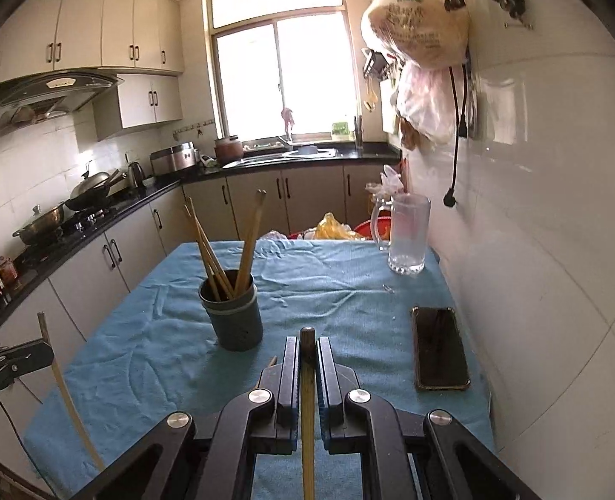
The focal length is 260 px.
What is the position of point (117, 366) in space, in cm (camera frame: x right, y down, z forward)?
(-33.1, 19.1, 33.0)

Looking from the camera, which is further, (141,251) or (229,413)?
(141,251)

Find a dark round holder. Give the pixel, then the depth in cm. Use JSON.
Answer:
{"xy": [233, 319], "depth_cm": 33.6}

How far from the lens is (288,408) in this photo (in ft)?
0.227

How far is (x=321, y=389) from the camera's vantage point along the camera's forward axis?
0.080 metres

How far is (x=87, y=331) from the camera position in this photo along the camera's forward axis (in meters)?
0.833

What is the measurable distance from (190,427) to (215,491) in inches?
0.96

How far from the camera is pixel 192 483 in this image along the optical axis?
46 mm

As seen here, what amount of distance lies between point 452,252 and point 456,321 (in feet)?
1.299

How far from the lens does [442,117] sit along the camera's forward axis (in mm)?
565

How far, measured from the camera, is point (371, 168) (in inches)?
56.56

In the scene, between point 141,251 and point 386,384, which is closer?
point 386,384

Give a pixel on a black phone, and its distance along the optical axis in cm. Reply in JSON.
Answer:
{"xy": [440, 349], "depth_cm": 32.3}

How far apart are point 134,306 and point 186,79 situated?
7.081 feet

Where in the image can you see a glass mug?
(408, 234)

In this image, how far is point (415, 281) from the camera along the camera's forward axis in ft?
1.599

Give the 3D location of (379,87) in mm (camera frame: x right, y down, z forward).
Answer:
(502, -1157, 1533)

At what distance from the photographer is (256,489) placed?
0.595 ft

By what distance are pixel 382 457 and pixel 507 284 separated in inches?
19.53

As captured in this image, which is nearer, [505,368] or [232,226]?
[505,368]
